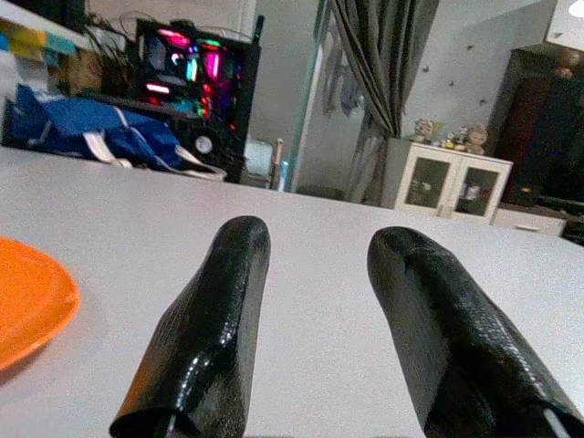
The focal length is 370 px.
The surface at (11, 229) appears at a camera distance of 16 inches.
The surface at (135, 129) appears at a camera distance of 38 inches.
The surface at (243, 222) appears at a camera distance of 4 inches.
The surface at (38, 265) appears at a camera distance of 12 inches.
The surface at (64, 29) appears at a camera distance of 41 inches.
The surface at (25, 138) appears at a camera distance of 36 inches.
